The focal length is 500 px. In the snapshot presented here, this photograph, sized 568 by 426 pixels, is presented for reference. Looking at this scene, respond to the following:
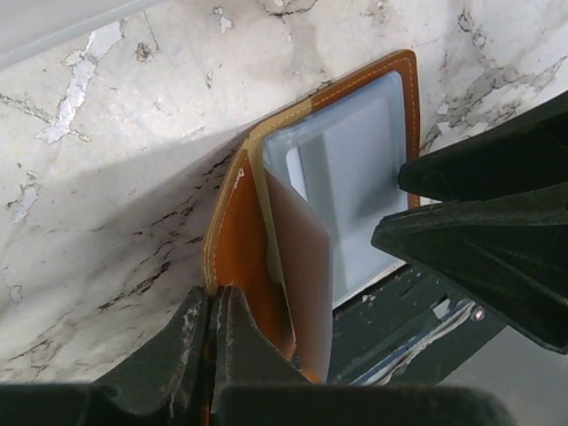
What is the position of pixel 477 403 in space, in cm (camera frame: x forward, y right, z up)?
(3.4, 1.3, -1.3)

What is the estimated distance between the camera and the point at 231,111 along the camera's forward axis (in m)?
0.179

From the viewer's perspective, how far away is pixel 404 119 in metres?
0.230

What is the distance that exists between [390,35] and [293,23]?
0.054 meters

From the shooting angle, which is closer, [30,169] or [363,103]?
[30,169]

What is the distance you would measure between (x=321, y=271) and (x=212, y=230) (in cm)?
4.0

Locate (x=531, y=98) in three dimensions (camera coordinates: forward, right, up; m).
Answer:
(0.313, 0.148, 0.068)

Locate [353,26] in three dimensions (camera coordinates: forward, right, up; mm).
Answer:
(202, 27, 73)

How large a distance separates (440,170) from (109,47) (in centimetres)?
14.5

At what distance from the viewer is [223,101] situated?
175 millimetres

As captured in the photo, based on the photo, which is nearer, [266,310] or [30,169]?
[30,169]

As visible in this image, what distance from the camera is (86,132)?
0.483ft

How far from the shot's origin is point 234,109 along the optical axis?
0.179m

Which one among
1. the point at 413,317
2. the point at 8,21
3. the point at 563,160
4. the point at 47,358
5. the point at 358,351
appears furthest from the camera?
the point at 413,317

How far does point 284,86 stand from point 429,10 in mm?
85

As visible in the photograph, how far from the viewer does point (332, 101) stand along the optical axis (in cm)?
20.4

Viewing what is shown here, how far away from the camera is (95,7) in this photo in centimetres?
10.8

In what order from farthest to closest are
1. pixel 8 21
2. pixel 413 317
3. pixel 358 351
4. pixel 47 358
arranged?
pixel 413 317
pixel 358 351
pixel 47 358
pixel 8 21

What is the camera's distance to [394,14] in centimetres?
21.4

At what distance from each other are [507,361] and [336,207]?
1.053ft

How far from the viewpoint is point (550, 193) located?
163 mm

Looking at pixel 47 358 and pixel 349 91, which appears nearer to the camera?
pixel 47 358

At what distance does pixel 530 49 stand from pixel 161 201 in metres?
0.235
